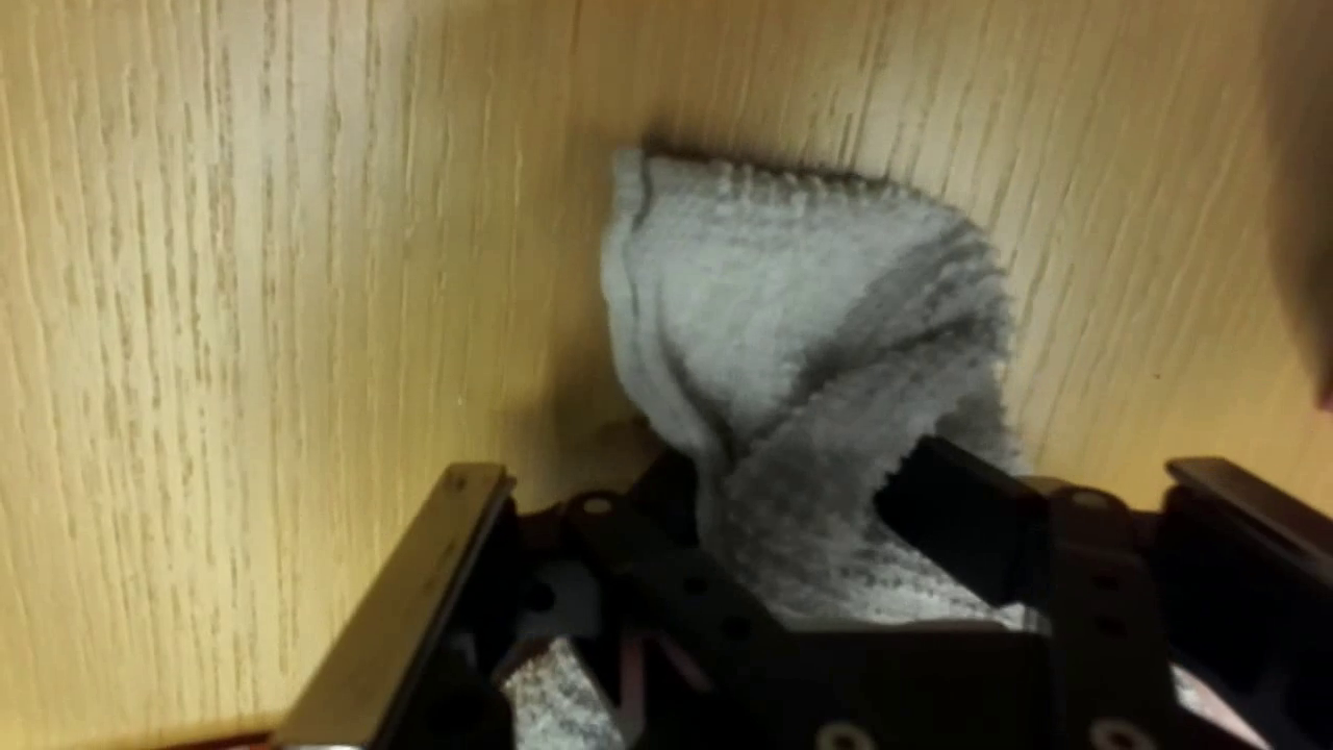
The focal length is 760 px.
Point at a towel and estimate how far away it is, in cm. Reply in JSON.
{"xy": [803, 288], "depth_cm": 14.6}
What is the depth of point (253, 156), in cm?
13.8
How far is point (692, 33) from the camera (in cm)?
13.8
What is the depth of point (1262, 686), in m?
0.106
